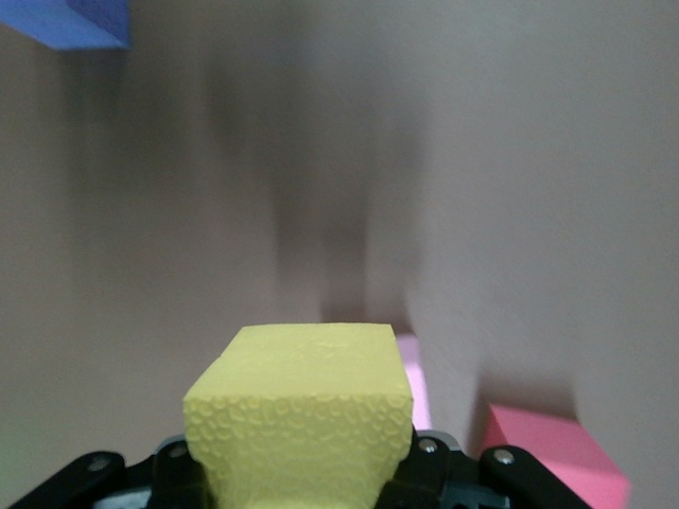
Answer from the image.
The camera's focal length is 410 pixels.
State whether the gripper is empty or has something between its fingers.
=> The gripper has something between its fingers.
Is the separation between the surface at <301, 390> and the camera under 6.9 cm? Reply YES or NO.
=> NO.
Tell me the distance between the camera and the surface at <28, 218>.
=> 32.0 cm.
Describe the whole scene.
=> A yellow block is right in front of the camera, between the black fingers of a gripper. A pink block and part of a light purple object are near it, and part of a blue block shows in the top left corner. They are set against a plain greyish surface with soft shadows.
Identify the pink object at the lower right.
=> It is a block that looks like it is made of foam.
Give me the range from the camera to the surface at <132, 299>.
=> 31.3 cm.
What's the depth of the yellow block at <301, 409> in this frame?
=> 10.3 cm.
